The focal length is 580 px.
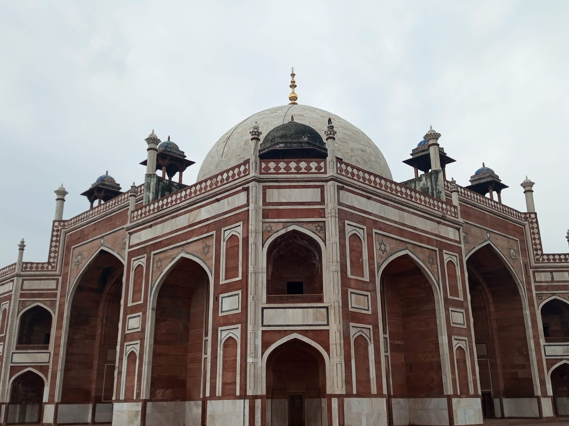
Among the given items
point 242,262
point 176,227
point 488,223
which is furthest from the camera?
point 488,223

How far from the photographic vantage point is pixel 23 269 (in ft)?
89.3

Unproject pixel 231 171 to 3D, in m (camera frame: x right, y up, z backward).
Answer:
(-1.58, 1.27, -17.50)

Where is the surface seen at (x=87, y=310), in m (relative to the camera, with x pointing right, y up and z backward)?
(-8.75, -4.31, -25.96)

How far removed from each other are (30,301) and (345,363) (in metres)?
17.7

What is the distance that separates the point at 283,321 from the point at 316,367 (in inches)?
105

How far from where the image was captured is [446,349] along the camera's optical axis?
18.0 meters

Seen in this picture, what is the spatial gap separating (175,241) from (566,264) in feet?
58.2

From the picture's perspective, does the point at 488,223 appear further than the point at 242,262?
Yes

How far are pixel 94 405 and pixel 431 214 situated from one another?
1621 cm

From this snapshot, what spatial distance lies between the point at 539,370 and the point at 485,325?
8.90 feet

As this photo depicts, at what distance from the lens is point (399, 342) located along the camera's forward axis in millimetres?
19019

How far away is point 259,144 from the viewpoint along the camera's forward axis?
1712cm

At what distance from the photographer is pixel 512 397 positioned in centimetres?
2370

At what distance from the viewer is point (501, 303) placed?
25038mm

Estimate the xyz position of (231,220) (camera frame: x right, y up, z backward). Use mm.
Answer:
(-1559, -231, -16950)

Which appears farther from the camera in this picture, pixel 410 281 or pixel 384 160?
pixel 384 160

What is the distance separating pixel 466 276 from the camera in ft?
64.7

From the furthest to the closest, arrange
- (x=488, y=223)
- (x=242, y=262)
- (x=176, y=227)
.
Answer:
1. (x=488, y=223)
2. (x=176, y=227)
3. (x=242, y=262)

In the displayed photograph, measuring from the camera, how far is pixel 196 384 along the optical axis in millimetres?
19032

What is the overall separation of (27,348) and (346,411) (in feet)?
57.1

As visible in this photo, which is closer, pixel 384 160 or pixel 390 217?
pixel 390 217

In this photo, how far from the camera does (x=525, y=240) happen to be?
26.0 m
